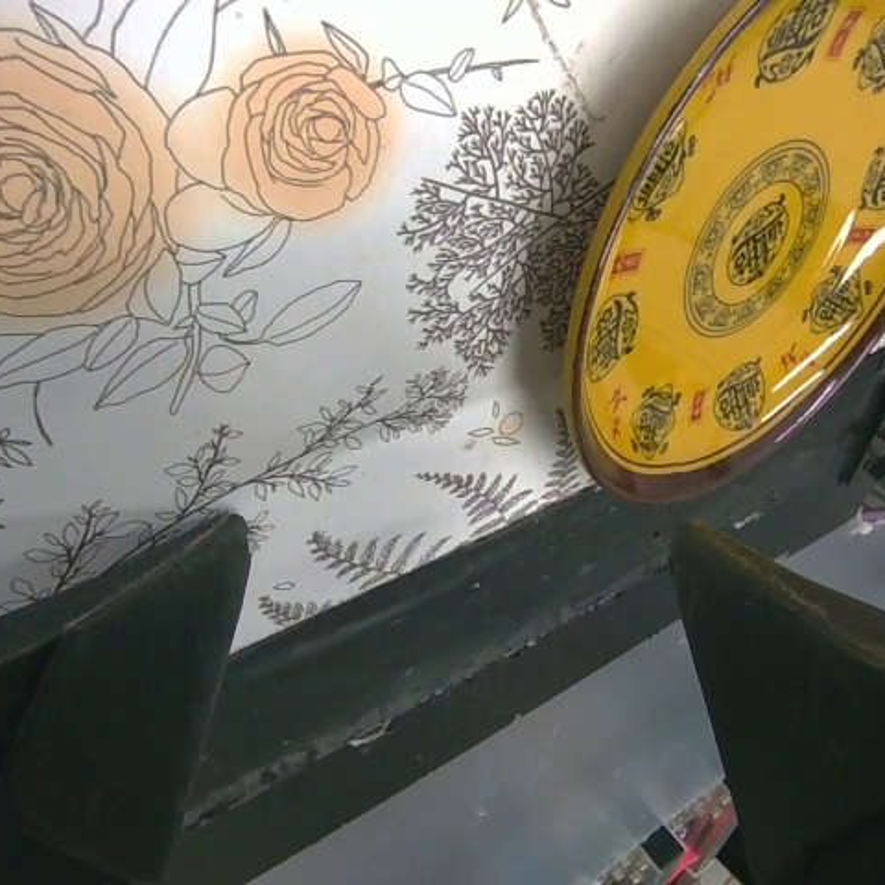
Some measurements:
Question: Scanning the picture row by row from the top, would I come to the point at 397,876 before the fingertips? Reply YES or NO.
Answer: NO

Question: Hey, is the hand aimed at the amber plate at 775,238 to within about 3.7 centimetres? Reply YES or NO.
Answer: NO

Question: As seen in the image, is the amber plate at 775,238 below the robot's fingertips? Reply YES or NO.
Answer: NO

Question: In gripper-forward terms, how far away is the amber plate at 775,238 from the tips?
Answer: 8.9 centimetres

